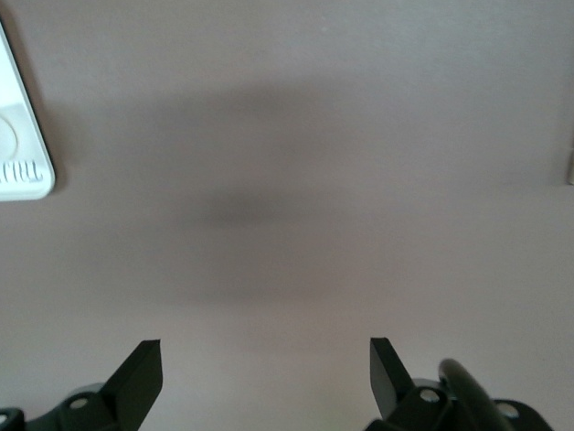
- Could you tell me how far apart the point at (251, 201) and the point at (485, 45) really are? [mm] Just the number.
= 275
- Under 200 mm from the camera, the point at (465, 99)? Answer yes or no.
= no
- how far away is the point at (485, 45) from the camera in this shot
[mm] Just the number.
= 316
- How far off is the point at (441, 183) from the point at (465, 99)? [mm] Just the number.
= 86
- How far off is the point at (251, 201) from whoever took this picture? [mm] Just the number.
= 405
